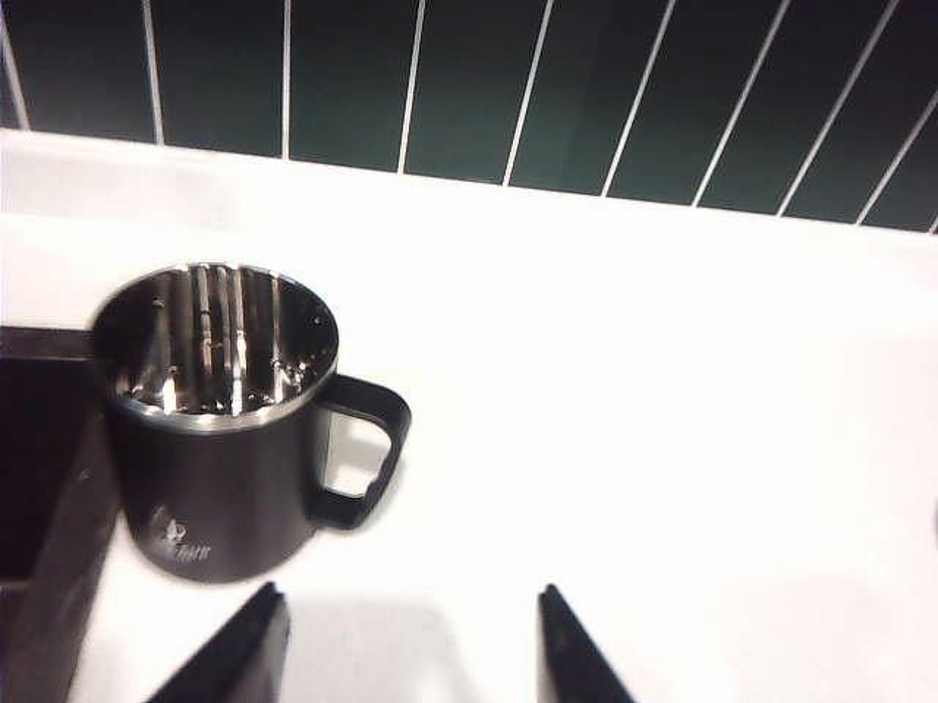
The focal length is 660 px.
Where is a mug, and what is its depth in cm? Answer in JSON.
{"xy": [213, 355], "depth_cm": 29.0}
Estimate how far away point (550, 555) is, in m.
0.325
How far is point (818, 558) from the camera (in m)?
0.357
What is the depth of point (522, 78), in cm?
43.7
